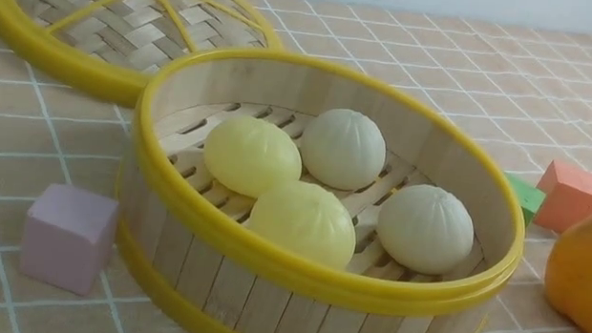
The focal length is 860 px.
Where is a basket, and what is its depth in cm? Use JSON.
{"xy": [365, 329], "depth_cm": 39.4}
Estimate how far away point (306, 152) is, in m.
0.501
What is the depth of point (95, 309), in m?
0.410
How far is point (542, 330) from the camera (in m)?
0.500
